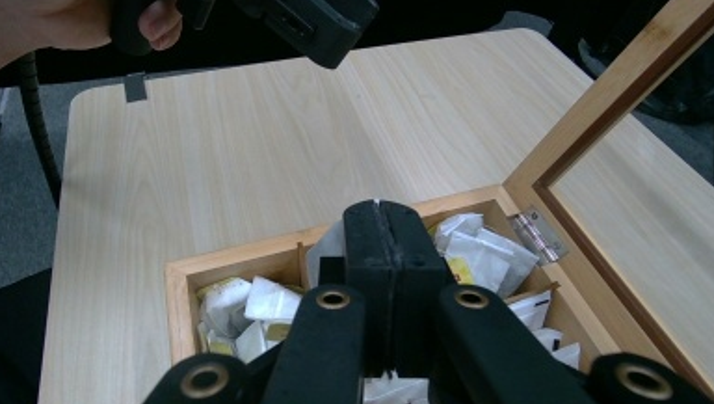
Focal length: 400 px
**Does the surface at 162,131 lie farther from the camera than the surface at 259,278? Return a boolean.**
true

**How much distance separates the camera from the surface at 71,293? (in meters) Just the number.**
0.288

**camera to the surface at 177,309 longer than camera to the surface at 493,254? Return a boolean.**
false

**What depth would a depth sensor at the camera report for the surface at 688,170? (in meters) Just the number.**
0.427

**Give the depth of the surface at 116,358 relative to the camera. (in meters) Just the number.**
0.264

